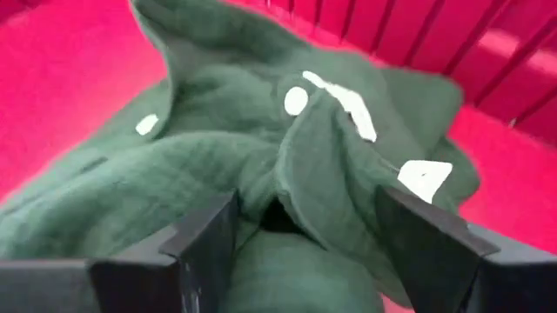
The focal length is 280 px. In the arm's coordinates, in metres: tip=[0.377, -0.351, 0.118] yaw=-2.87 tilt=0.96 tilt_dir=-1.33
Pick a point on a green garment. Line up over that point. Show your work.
Green garment: at (261, 174)
Going straight down, the gripper lands at: (304, 204)
Gap right in the image ≈ -0.017 m
Gap up in the image ≈ 0.011 m
Image right, in the arm's axes = (cos(yaw), sin(yaw)) = (cos(-2.87), sin(-2.87)) = (-0.963, -0.268)
Image up, in the arm's axes = (-sin(yaw), cos(yaw)) = (0.268, -0.963)
Move = gap right × image right + gap up × image up = -0.017 × (-0.963, -0.268) + 0.011 × (0.268, -0.963) = (0.019, -0.006) m
New position = tip + move = (0.377, -0.351) + (0.019, -0.006) = (0.396, -0.357) m
Length of the move = √(0.019² + (-0.006)²) = 0.01992 m
Lined up already (within 0.02 m)? 0.01992 < 0.02, so yes
